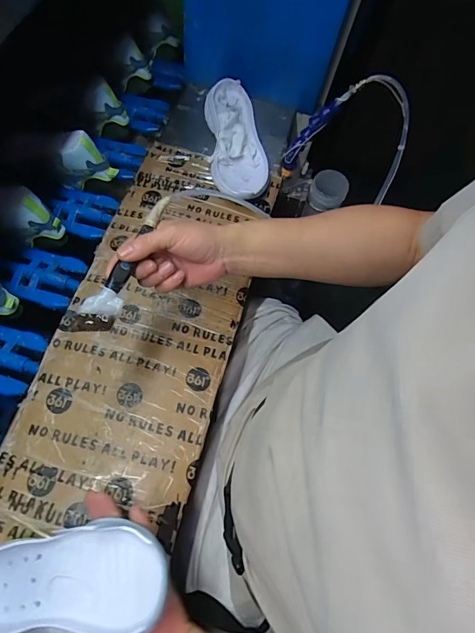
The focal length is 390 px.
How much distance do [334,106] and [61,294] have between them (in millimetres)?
535

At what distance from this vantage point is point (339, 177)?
30.49 inches

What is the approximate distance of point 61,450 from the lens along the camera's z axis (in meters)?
0.486

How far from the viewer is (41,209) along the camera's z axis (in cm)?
56.8

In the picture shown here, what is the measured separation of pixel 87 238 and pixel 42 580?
0.482 metres

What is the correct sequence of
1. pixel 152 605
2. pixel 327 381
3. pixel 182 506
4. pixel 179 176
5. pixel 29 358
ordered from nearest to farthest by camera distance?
1. pixel 327 381
2. pixel 152 605
3. pixel 182 506
4. pixel 29 358
5. pixel 179 176

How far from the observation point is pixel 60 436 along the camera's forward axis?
491 mm

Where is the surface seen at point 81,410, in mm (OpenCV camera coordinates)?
(-206, 121, 505)

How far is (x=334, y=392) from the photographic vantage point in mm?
283

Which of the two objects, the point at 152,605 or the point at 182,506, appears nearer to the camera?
the point at 152,605

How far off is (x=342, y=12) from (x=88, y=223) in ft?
2.627

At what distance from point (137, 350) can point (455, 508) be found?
0.441m

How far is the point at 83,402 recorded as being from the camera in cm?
50.9

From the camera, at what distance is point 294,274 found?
45.7 cm

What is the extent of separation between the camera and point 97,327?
0.373 metres

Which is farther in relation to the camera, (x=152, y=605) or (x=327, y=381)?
(x=152, y=605)

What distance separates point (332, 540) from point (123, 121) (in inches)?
30.10

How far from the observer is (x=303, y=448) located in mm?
300

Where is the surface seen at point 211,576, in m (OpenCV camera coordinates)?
(-0.033, 0.317, 0.498)

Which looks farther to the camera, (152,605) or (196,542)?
(196,542)

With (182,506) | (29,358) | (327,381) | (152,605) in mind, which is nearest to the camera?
(327,381)

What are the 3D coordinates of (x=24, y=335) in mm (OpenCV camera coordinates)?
(-326, 27, 574)

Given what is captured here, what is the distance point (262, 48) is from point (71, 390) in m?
0.982
